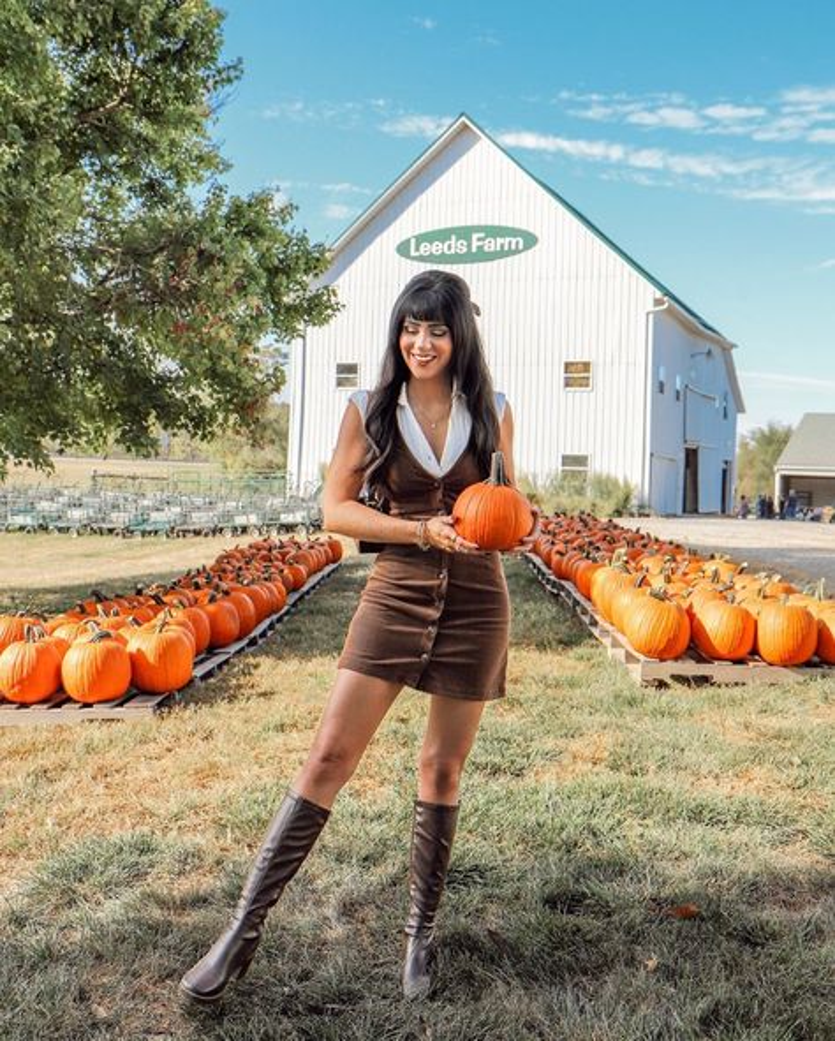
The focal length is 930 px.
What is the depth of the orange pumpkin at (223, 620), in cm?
691.8
